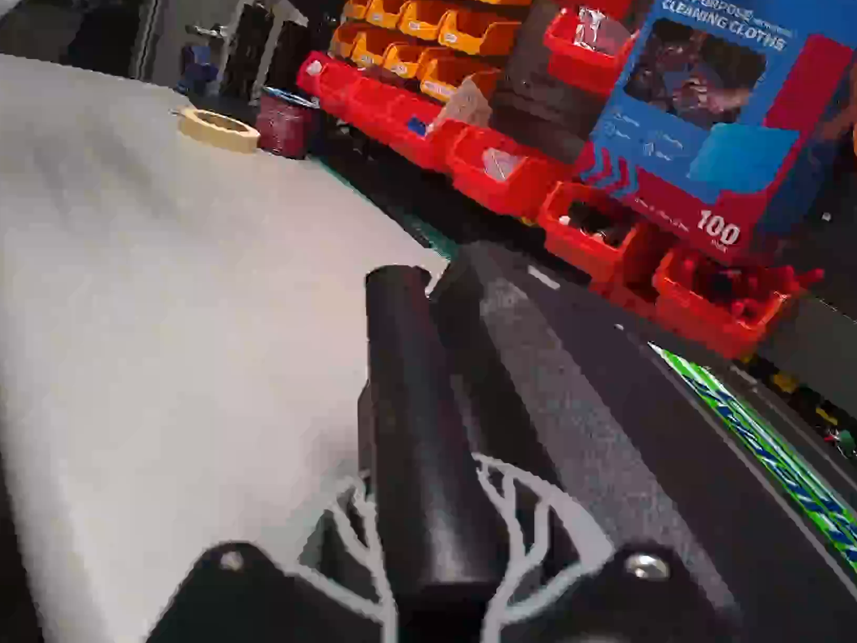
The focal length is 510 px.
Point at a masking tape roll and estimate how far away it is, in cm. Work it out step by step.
Position in the image: (205, 126)
Edges: (178, 116), (257, 144)
Size in the image = sqrt((257 - 178)^2 + (144 - 116)^2) = 84 px
True size: about 11.2 cm
Depth = focal length * true size / size in the image = 510 * 11.2 / 84 = 68.0 cm
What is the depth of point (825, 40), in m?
0.34
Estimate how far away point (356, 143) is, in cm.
89.9
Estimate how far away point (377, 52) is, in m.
0.90
